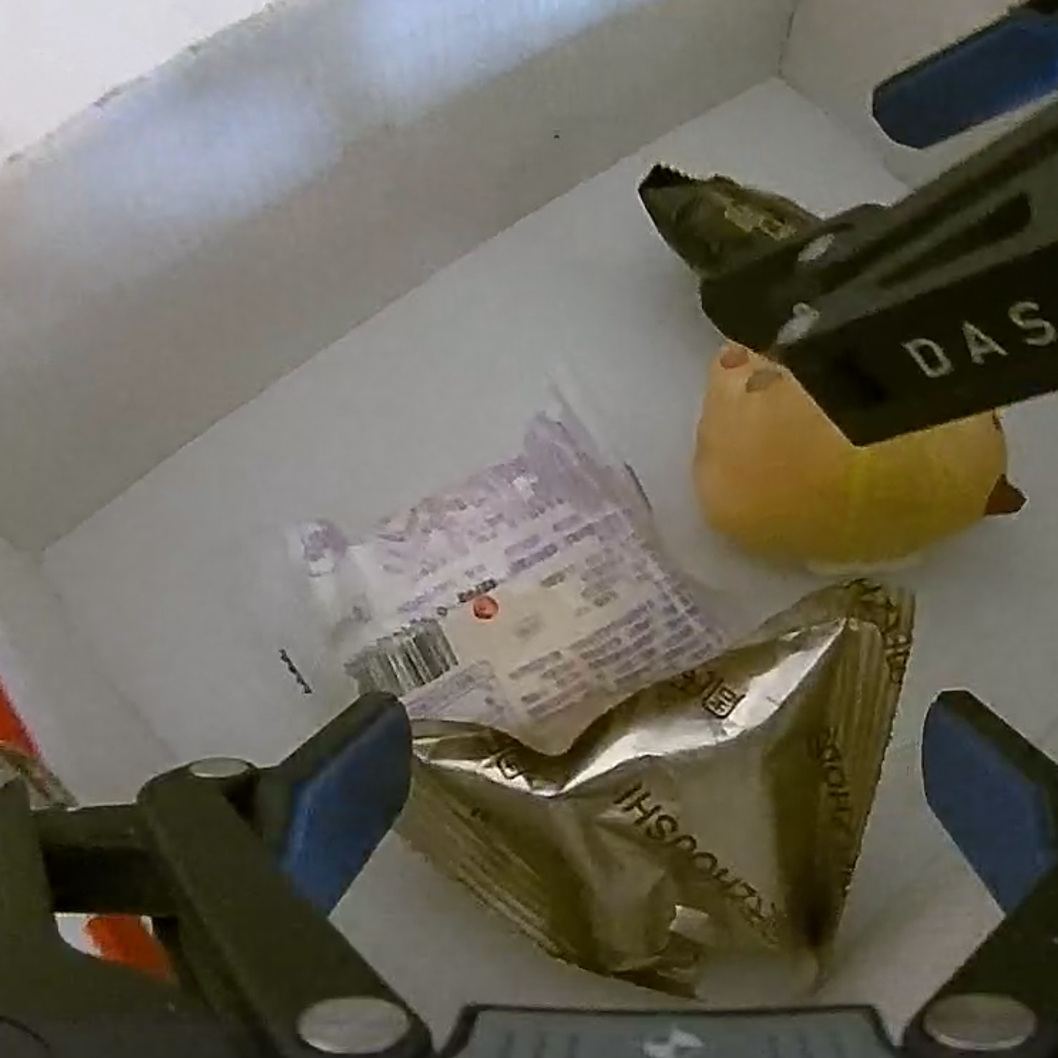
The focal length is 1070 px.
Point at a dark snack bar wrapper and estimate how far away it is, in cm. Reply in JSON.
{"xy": [724, 214], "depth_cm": 26.3}
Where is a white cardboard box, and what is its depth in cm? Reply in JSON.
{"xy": [425, 79], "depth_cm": 23.1}
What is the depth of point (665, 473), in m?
0.27
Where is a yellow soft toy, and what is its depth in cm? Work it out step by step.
Position in the image: (823, 477)
Edge pixels: (695, 438), (987, 515)
Size in the image = √((987 − 695)² + (515 − 438)²) = 302 px
Actual size ≈ 7.1 cm
Depth = focal length × actual size / size in the image = 1070 × 7.1 / 302 = 25.2 cm
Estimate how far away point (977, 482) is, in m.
0.24
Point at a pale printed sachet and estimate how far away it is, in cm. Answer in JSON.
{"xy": [510, 563], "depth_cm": 21.1}
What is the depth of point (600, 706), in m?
0.20
